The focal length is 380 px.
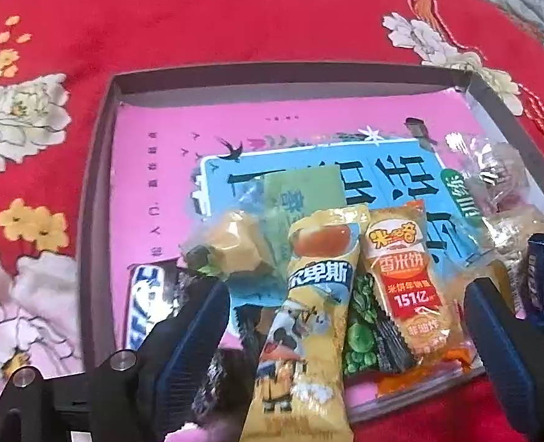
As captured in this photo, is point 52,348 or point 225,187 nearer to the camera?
point 52,348

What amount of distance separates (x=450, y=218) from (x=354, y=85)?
12.8 centimetres

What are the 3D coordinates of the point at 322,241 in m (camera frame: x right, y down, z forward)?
(0.020, 0.009, 0.155)

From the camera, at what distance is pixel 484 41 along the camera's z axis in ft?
1.298

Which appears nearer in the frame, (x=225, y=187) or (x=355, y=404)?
(x=355, y=404)

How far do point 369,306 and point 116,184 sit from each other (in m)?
0.156

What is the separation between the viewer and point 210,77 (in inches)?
9.97

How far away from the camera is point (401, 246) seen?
0.180 m

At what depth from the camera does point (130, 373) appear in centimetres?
7.9

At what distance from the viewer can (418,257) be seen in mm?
179

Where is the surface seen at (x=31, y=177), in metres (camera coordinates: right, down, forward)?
(-0.144, -0.020, 0.191)

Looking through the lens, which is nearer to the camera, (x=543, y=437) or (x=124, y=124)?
(x=543, y=437)

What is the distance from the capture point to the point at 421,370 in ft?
0.506

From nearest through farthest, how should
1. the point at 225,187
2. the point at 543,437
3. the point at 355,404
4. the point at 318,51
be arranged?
the point at 543,437 < the point at 355,404 < the point at 225,187 < the point at 318,51

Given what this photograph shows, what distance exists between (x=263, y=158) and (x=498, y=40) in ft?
1.309

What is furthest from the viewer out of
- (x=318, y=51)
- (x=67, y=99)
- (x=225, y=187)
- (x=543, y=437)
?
(x=318, y=51)

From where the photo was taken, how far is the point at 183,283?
170 millimetres

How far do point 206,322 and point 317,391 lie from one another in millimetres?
40

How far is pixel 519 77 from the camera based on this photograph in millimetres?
343

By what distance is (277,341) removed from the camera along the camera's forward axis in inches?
4.84

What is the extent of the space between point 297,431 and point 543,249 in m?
0.151

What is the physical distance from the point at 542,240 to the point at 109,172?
0.802 ft

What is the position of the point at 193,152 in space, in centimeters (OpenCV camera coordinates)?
(-5.1, -4.2, 23.7)
